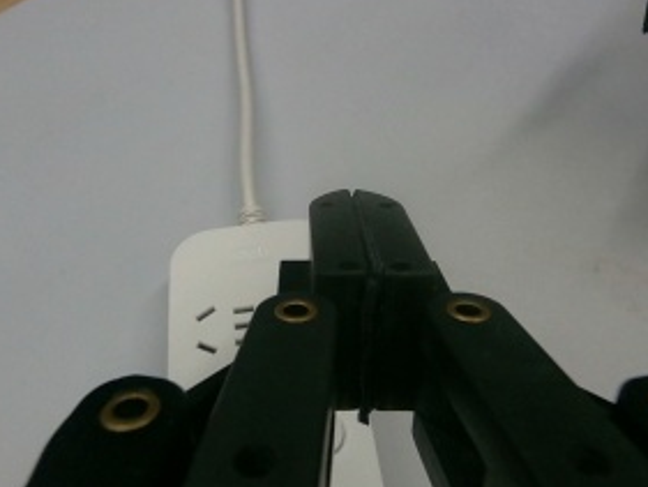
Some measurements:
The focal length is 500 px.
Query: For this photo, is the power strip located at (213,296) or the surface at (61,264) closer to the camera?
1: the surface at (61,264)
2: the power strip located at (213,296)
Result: 2
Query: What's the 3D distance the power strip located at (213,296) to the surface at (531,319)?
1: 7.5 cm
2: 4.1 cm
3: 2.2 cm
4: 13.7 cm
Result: 4
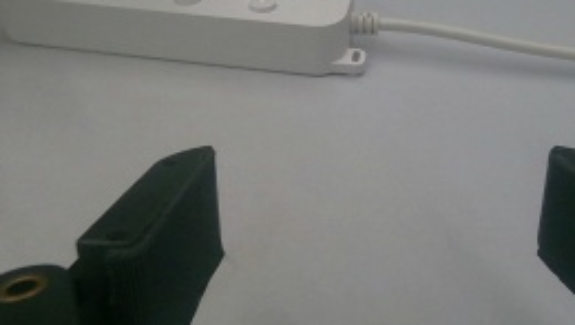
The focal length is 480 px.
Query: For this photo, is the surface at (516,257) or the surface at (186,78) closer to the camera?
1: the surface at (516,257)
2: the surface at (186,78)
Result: 1
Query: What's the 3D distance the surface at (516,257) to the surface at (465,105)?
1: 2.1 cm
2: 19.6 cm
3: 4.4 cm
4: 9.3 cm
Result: 4
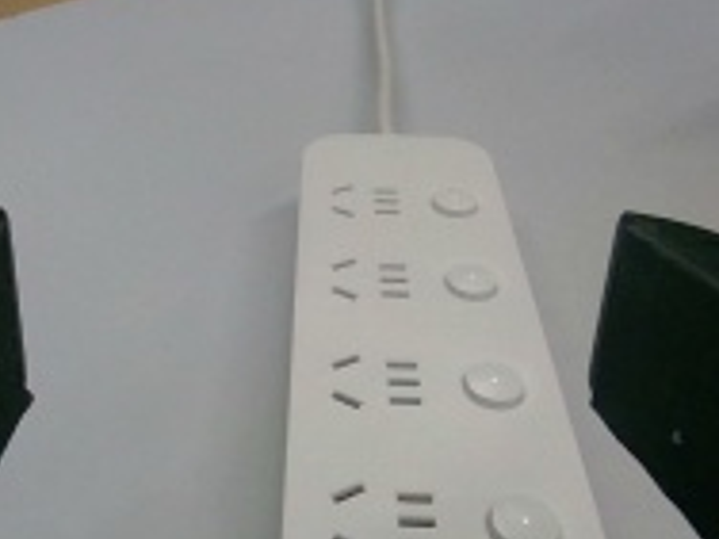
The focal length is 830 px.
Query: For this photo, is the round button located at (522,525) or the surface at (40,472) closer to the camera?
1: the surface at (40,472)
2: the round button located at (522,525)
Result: 2
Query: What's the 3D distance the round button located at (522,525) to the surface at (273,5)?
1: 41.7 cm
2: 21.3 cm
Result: 1
